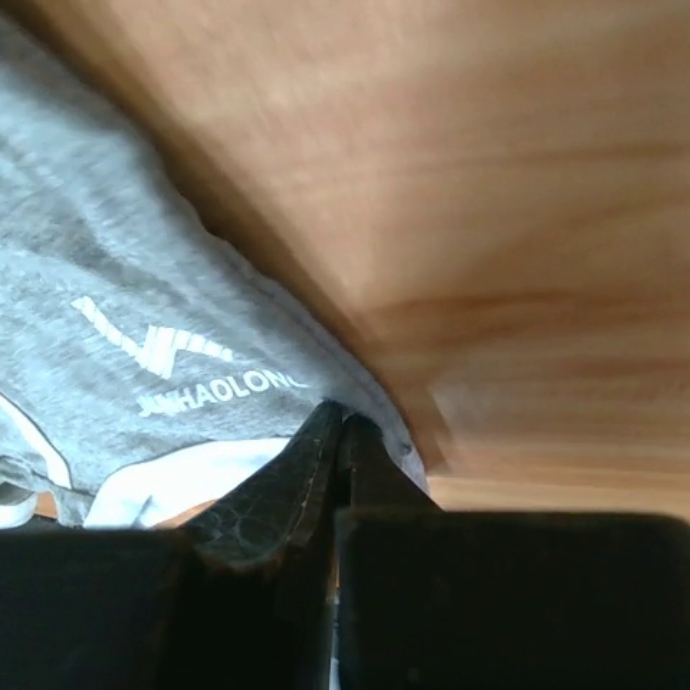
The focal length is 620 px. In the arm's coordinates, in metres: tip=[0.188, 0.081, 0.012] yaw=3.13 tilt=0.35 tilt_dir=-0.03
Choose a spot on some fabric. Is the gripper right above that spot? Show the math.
Fabric: pixel (16, 315)
Spot straight below the gripper: (345, 411)
Error right in the picture ≈ -0.087 m
Error up in the picture ≈ 0.012 m
Picture right, in the arm's axes = (cos(yaw), sin(yaw)) = (cos(3.13), sin(3.13)) = (-1.000, 0.012)
Picture up, in the arm's axes = (-sin(yaw), cos(yaw)) = (-0.012, -1.000)
Move = error right × picture right + error up × picture up = -0.087 × (-1.000, 0.012) + 0.012 × (-0.012, -1.000) = (0.087, -0.013) m
New position = tip + move = (0.188, 0.081) + (0.087, -0.013) = (0.275, 0.068) m
Distance to move = √(0.087² + (-0.013)²) = 0.088 m
Lined up (within 0.02 m)? 0.088 ≥ 0.02, so no
